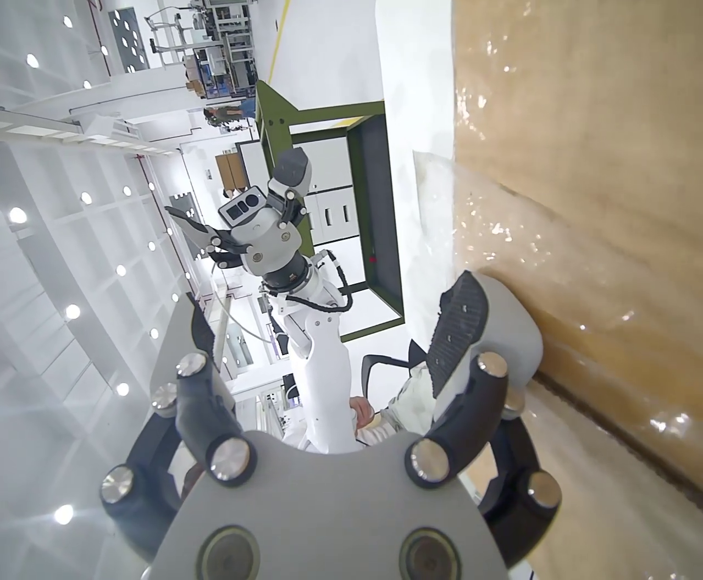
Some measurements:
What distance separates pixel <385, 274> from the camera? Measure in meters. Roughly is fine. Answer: Around 1.04 meters
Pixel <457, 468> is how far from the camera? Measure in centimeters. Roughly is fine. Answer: Around 6 centimeters
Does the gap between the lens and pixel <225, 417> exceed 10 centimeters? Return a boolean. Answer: False
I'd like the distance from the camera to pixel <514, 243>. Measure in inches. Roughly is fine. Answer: Around 3 inches
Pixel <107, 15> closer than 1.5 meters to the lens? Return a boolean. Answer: False
